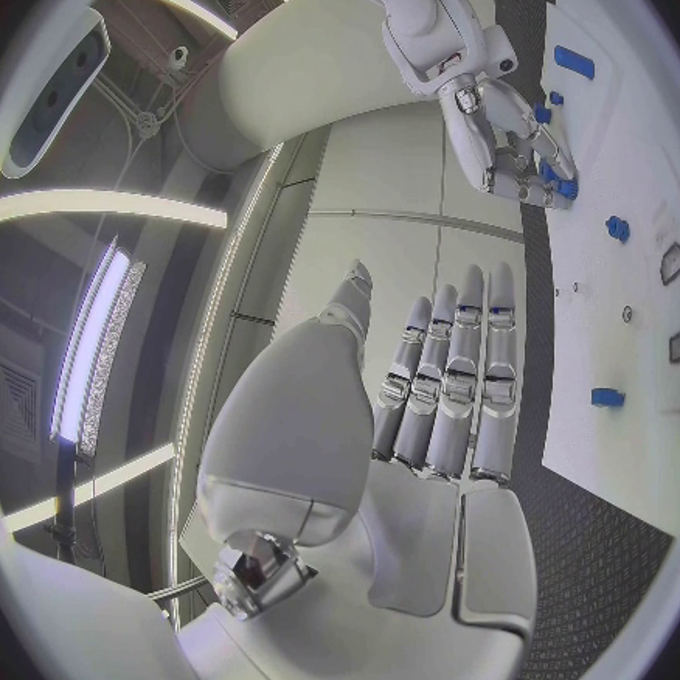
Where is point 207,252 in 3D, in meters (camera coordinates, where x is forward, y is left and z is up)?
(1.861, 1.374, 0.721)

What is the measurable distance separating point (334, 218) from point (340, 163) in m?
0.381

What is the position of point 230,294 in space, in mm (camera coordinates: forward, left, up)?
(1965, 1117, 372)

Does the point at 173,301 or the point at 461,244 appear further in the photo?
the point at 173,301

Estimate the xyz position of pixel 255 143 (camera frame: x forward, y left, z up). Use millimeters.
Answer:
(1529, 787, 1437)

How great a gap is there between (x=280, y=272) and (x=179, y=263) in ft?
3.623

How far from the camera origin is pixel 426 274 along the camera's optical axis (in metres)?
0.971

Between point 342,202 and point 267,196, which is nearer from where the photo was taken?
point 342,202

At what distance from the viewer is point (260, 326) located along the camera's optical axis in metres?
1.900

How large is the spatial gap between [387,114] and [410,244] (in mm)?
956

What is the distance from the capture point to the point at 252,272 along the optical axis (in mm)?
2069

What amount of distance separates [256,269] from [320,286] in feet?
3.867

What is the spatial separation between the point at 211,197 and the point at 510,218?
2.670m

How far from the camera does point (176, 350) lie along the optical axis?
5.828 feet

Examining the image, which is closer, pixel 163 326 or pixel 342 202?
pixel 342 202

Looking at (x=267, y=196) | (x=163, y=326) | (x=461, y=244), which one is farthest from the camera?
(x=267, y=196)

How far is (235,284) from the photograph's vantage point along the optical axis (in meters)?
1.991

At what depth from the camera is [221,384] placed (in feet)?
6.582

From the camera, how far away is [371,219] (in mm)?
1132

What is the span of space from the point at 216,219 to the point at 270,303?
76.9 centimetres

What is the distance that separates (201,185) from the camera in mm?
1779

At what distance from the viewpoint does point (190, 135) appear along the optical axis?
136.0 centimetres

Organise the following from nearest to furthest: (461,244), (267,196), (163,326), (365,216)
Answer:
(461,244) → (365,216) → (163,326) → (267,196)
